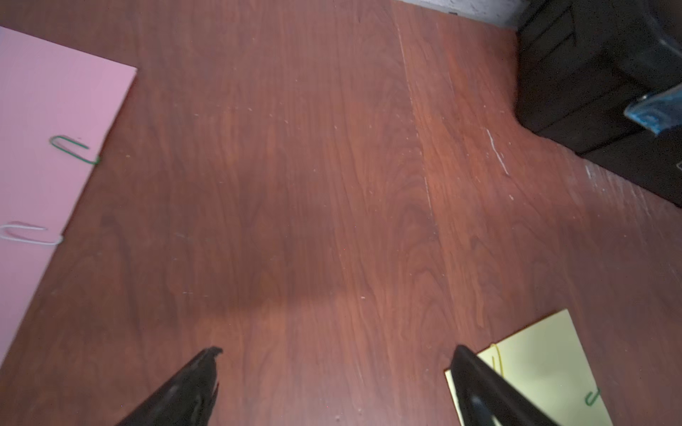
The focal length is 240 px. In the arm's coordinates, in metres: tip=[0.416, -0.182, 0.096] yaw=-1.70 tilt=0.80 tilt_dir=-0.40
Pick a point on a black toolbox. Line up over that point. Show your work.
Black toolbox: pixel (590, 73)
Going straight down, the gripper lands at: (304, 329)
Error right in the image ≈ 0.240 m
Error up in the image ≈ 0.201 m
Image right, in the arm's axes = (cos(yaw), sin(yaw)) = (cos(-1.70), sin(-1.70)) = (-0.129, -0.992)
Image up, in the arm's axes = (-sin(yaw), cos(yaw)) = (0.992, -0.129)
Move = error right × image right + error up × image up = 0.240 × (-0.129, -0.992) + 0.201 × (0.992, -0.129) = (0.168, -0.264) m
Goal = tip + move = (0.416, -0.182) + (0.168, -0.264) = (0.584, -0.446) m
Length of the move = √(0.168² + (-0.264)²) = 0.313 m
Lined up before the move (within 0.02 m)? 0.313 ≥ 0.02, so no
